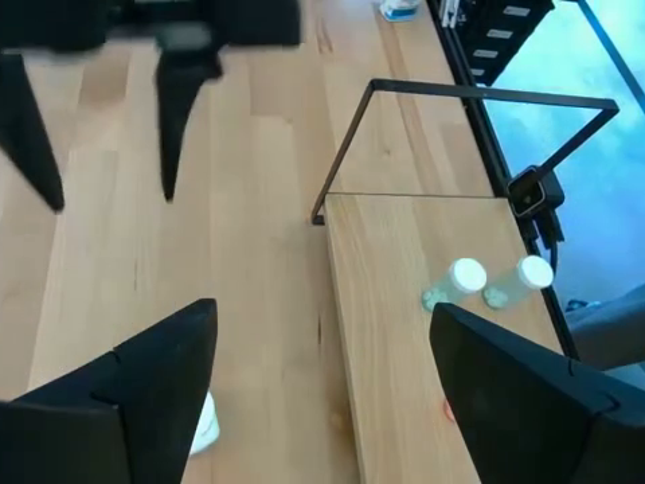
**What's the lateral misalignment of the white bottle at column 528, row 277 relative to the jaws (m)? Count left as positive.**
-0.176

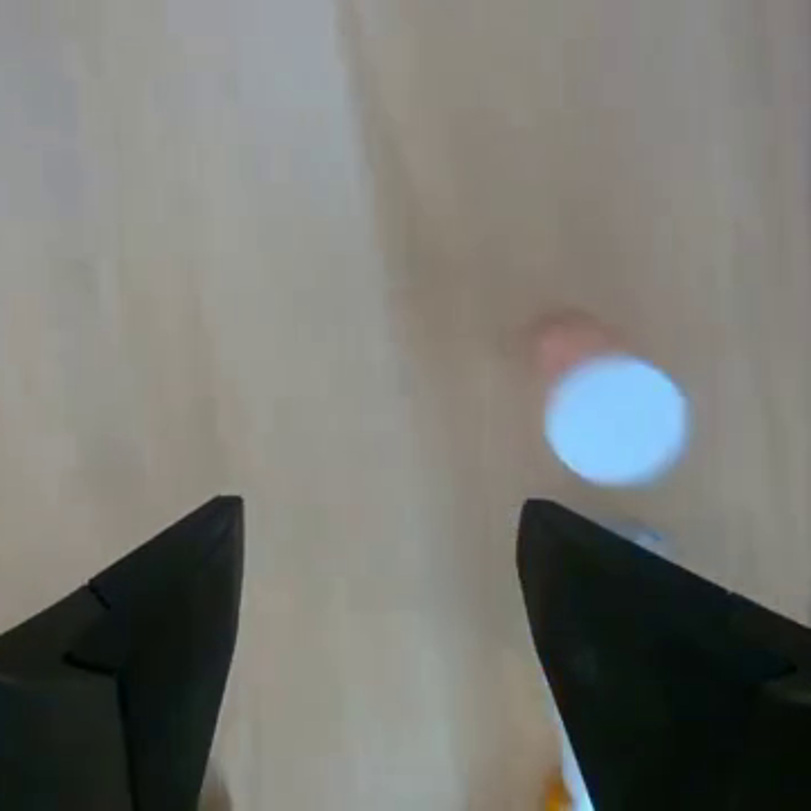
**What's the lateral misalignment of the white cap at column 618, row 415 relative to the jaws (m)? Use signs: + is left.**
-0.051

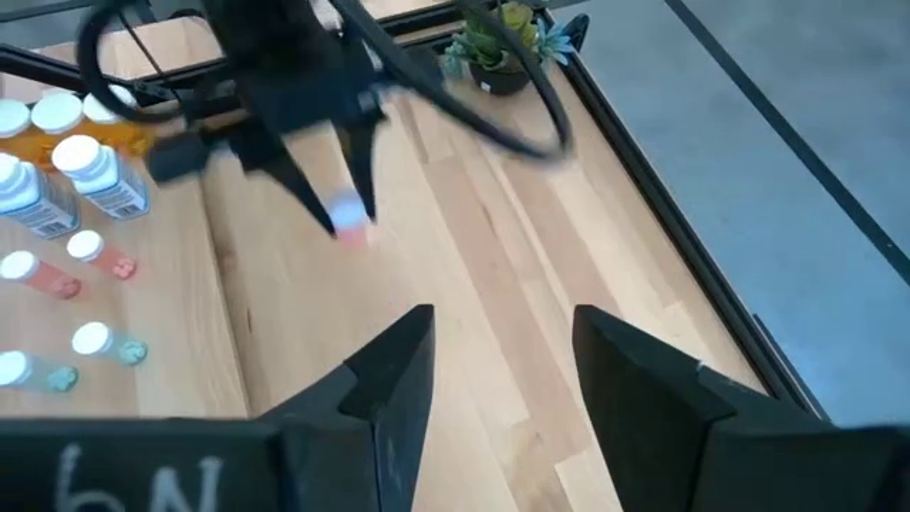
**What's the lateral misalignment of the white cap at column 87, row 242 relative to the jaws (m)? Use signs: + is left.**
0.332

